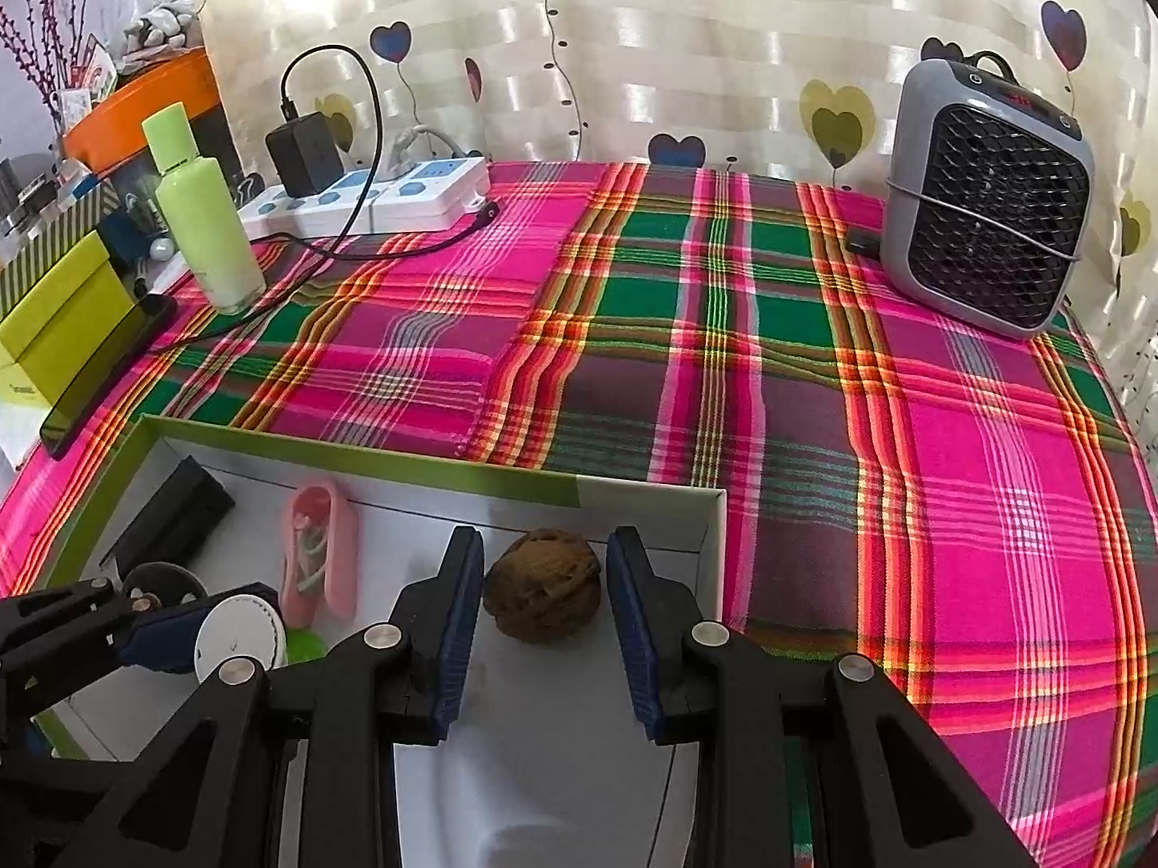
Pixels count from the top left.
- If a radar at the camera scanned the scene, which of the green bottle at pixel x=194, y=197 or the brown wrinkled walnut at pixel x=545, y=583 would give the longer echo delay?
= the green bottle
- If a robot mixed up left and right and fetched what it thought was the right one of the brown wrinkled walnut at pixel x=545, y=583 and the green bottle at pixel x=194, y=197 in this image, which would it bring, the green bottle at pixel x=194, y=197 or the brown wrinkled walnut at pixel x=545, y=583?
= the green bottle
- Is it wrong to say that the brown wrinkled walnut at pixel x=545, y=583 sits right of the green bottle at pixel x=194, y=197 from the camera's point of view?
= no
- To keep the part of the plaid cloth at pixel x=941, y=501 in the shot while discarding one half, right or left, which half goes?
= left
- If the two objects were slid sideways until they lined up along the camera's line of sight, which would block the other from view, the brown wrinkled walnut at pixel x=545, y=583 or the green bottle at pixel x=194, y=197?
= the brown wrinkled walnut
